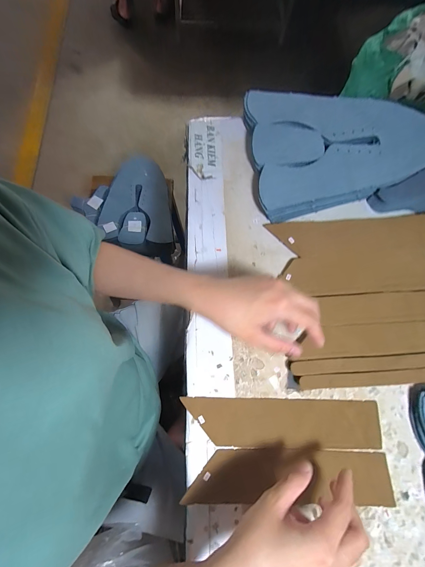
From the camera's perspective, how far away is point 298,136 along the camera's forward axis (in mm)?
429

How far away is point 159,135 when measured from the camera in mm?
1591

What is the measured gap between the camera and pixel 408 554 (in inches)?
10.81

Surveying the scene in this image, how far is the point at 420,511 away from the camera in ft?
0.957

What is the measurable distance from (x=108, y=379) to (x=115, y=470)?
0.294 ft

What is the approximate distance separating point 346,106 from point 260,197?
21.7cm

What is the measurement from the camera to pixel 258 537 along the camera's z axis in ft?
0.647

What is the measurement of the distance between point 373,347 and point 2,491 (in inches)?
15.25

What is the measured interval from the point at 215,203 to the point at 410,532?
18.47 inches

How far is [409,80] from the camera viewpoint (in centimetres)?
83.3

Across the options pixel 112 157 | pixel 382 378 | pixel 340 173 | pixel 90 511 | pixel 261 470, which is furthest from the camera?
pixel 112 157

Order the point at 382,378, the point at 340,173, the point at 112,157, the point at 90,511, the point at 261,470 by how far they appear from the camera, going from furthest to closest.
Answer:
1. the point at 112,157
2. the point at 340,173
3. the point at 382,378
4. the point at 261,470
5. the point at 90,511

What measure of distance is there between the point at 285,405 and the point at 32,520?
0.266m

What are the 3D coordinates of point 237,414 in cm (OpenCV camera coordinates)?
(2.9, 16.2, 30.5)

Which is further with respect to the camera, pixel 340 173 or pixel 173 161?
pixel 173 161

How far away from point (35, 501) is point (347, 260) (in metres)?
0.414

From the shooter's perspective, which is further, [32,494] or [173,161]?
[173,161]

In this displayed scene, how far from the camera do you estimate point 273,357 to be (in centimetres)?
33.5

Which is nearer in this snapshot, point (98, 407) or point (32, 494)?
point (32, 494)

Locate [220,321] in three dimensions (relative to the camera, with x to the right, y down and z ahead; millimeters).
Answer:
(7, 40, 260)

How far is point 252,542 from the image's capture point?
0.196 meters

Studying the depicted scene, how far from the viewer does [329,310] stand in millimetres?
347

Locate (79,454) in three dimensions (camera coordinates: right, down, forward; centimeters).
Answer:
(-10.4, 13.4, 18.3)
